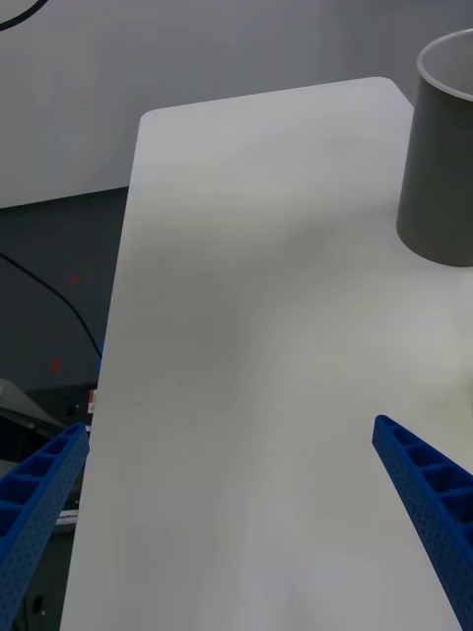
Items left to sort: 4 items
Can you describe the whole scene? A mostly bare white table with rounded corners fills the view, with a gray round container standing near its right side. Two blue gripper fingers reach in from the lower corners. A pale wall and a dark floor with a black cable are visible beyond the table.
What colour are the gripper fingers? The gripper fingers are blue.
Estimate depth: point column 165, row 437. In centimetres, please. 39.5 cm
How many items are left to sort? 4 items
Distance from camera to the gray bin at column 442, row 169: does it exceed 100 cm? no
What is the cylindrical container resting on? The container is resting on the white table.
